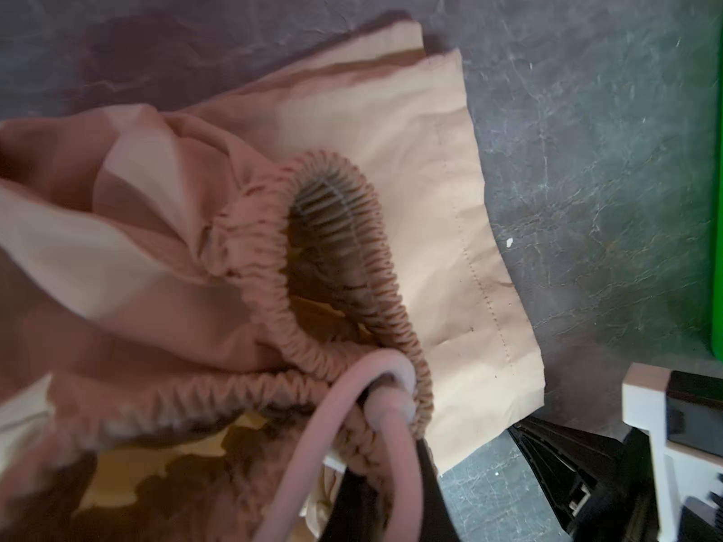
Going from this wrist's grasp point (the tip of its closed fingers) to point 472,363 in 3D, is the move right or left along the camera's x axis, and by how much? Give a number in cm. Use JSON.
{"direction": "right", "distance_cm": 7.5}

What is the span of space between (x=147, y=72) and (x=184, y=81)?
0.023 meters

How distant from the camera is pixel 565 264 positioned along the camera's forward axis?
25.1cm

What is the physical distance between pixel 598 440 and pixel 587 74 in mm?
267

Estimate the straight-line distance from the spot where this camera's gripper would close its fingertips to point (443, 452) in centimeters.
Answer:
17.0

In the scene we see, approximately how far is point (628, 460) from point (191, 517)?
26.2 cm

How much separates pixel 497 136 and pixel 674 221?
0.184 metres

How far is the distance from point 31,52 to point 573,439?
448 millimetres

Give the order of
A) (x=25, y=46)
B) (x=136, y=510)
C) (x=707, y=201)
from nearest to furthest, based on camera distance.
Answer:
(x=136, y=510) → (x=25, y=46) → (x=707, y=201)

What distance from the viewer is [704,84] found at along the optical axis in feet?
0.768

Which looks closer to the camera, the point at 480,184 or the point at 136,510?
the point at 136,510

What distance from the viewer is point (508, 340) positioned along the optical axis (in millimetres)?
217

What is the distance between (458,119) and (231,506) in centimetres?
23.6

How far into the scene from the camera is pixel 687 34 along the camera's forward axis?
8.98 inches

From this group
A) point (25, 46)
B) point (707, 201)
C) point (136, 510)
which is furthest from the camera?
point (707, 201)

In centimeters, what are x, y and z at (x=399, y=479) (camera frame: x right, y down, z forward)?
(0.9, 4.4, 6.8)

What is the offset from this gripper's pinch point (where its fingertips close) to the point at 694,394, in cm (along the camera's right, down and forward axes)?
(17.3, 1.2, 5.6)

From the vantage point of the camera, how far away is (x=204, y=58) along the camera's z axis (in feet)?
0.715

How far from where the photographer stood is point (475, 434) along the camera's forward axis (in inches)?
9.12

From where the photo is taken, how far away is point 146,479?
0.320ft

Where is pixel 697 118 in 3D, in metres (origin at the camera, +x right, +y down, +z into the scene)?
(0.292, -0.124, 0.238)

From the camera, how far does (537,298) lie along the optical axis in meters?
0.254

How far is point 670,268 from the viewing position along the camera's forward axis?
25.7 centimetres

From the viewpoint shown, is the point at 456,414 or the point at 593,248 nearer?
the point at 456,414

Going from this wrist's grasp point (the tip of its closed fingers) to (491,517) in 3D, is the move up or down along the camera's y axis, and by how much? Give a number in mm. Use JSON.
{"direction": "down", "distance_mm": 169}

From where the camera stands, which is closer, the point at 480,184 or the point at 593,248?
the point at 480,184

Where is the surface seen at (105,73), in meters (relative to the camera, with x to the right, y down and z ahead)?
(-0.169, -0.123, 0.217)
